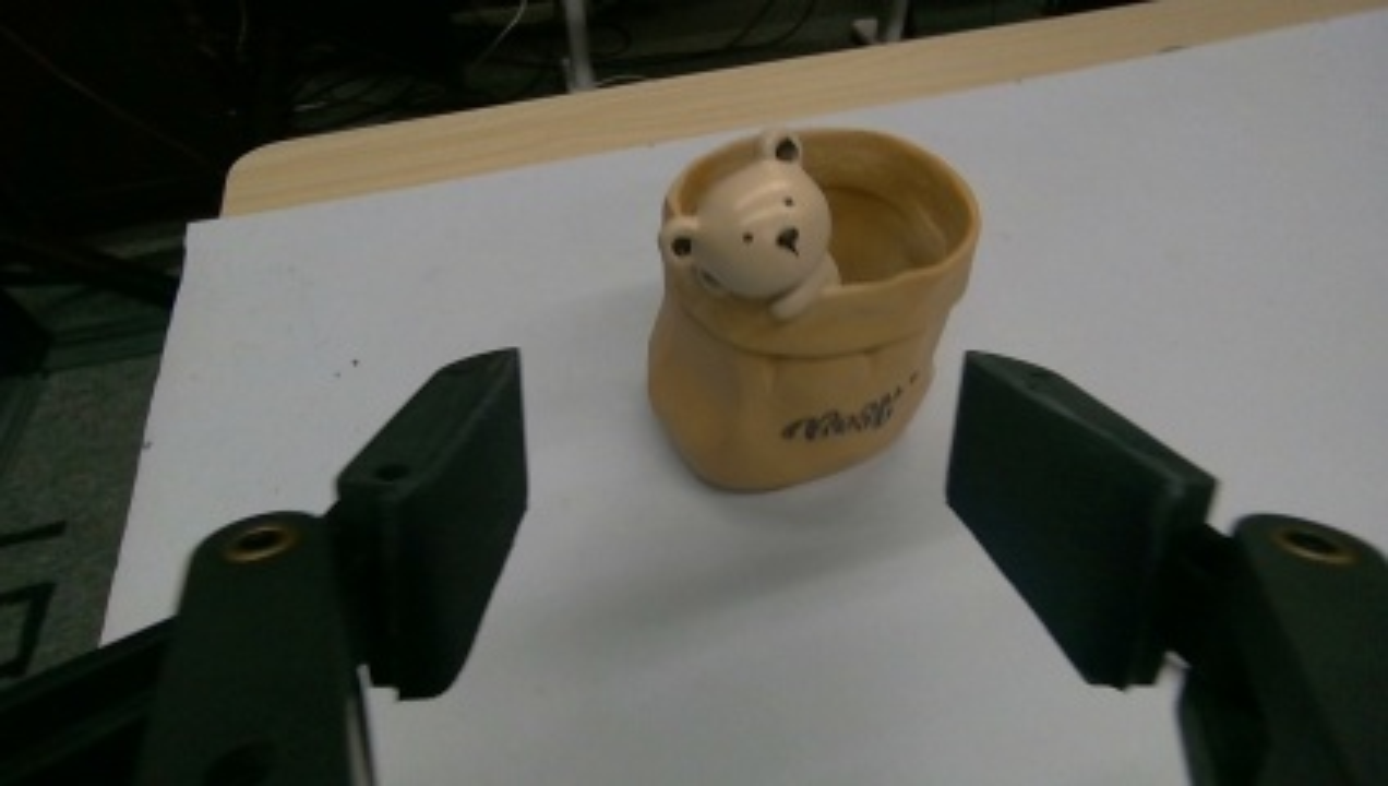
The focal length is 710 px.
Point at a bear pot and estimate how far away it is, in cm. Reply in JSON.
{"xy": [816, 309], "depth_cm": 17.1}
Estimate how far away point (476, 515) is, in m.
0.085
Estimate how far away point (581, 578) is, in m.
0.194
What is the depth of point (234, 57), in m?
1.389
